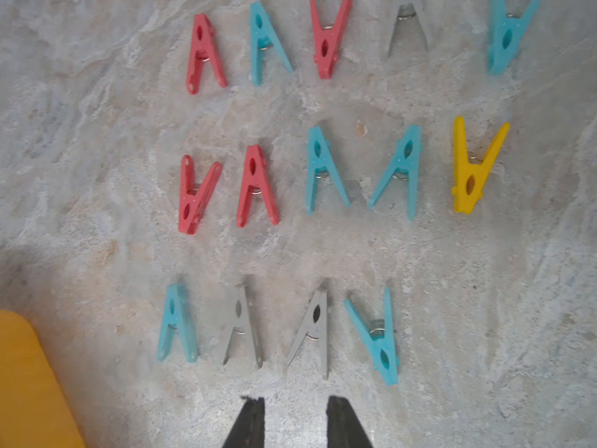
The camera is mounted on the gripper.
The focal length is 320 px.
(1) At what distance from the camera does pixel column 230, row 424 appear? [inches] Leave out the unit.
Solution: 9.2
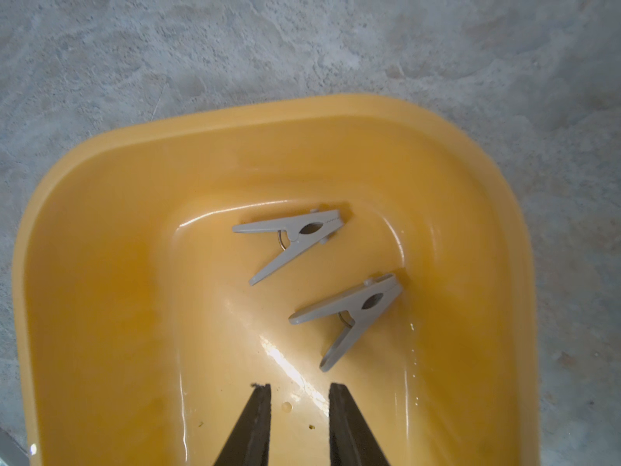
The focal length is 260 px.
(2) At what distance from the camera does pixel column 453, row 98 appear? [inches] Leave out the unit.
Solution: 5.3
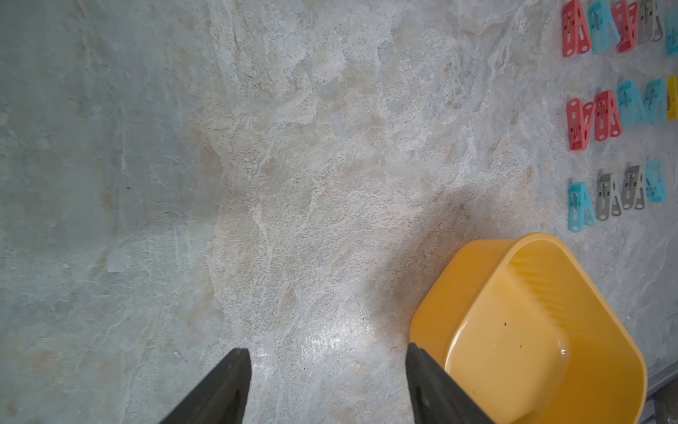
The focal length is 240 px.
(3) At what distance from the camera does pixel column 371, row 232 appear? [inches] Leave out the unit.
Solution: 8.7
